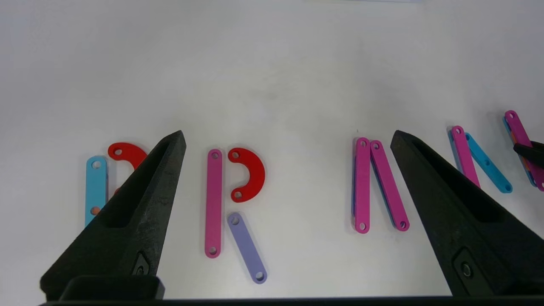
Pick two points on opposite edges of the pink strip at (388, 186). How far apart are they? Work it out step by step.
Physical size ~ 12.9 cm
Endpoints: (373, 140), (403, 231)
Size in the image = sqrt((403 - 373)**2 + (231 - 140)**2) = 96 px
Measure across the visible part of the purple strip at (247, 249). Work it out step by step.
Physical size ~ 8.8 cm
Endpoints: (232, 213), (262, 283)
Size in the image = sqrt((262 - 232)**2 + (283 - 213)**2) = 76 px
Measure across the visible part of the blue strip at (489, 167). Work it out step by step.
Physical size ~ 10.1 cm
Endpoints: (467, 141), (509, 192)
Size in the image = sqrt((509 - 467)**2 + (192 - 141)**2) = 66 px
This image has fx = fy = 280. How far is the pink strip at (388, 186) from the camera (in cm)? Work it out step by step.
Distance from the camera = focal length * physical size / size in the image = 280 * 12.9 / 96 = 37.6 cm
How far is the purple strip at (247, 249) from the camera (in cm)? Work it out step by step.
Distance from the camera = focal length * physical size / size in the image = 280 * 8.8 / 76 = 32.4 cm
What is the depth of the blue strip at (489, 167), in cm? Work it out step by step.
Distance from the camera = focal length * physical size / size in the image = 280 * 10.1 / 66 = 42.8 cm
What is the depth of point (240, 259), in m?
0.326
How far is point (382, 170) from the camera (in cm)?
38.3
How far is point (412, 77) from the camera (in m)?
0.446
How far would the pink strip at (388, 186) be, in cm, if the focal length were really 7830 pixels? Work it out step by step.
Distance from the camera = focal length * physical size / size in the image = 7830 * 12.9 / 96 = 1052.2 cm
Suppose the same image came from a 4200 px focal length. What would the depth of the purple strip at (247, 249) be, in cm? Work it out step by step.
Distance from the camera = focal length * physical size / size in the image = 4200 * 8.8 / 76 = 486.3 cm
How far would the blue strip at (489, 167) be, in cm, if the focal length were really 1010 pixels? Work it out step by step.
Distance from the camera = focal length * physical size / size in the image = 1010 * 10.1 / 66 = 154.6 cm
